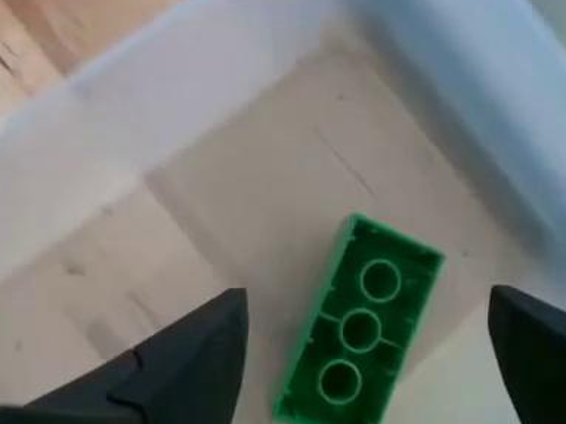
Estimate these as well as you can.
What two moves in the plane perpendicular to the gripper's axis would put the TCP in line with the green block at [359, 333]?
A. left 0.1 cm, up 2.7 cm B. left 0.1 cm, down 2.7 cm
B.
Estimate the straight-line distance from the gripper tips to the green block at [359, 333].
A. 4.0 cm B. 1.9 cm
A.
